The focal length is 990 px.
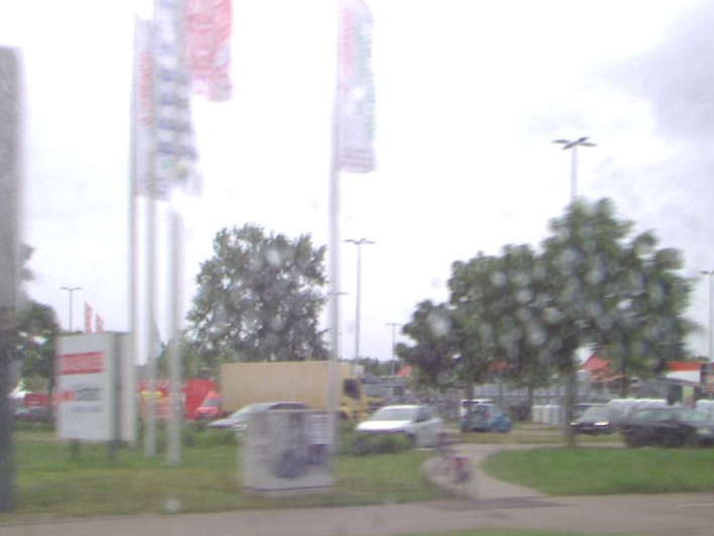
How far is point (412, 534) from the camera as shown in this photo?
32.8 ft

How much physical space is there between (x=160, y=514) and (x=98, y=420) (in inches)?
270

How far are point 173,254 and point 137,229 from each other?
9.14 metres

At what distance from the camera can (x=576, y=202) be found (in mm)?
28050

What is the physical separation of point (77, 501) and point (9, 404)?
159 cm

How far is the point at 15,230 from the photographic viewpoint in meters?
11.3

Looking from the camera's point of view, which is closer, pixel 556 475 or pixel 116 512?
pixel 116 512

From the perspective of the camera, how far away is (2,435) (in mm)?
13107

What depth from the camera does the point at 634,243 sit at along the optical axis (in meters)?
29.6

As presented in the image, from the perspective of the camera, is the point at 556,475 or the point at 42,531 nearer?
the point at 42,531

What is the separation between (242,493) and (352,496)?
1.65 metres

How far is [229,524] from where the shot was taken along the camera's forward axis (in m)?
11.7

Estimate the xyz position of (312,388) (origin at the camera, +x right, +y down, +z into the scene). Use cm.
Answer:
(-234, 592, 5055)

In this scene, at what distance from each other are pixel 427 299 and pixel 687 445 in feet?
54.7

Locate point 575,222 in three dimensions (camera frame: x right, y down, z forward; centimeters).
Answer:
(614, -118, 2823)

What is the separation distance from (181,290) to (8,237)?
7624 mm

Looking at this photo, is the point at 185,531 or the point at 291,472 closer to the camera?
the point at 185,531

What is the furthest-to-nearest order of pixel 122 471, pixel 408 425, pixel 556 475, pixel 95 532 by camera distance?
pixel 408 425 → pixel 556 475 → pixel 122 471 → pixel 95 532

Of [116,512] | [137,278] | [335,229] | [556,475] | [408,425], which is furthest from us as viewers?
[408,425]

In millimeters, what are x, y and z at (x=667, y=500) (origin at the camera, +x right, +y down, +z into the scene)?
(4914, 3533, 15378)

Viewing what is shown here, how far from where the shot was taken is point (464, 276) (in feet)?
142

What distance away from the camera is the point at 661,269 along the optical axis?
29.0m

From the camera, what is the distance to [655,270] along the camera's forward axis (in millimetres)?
29133
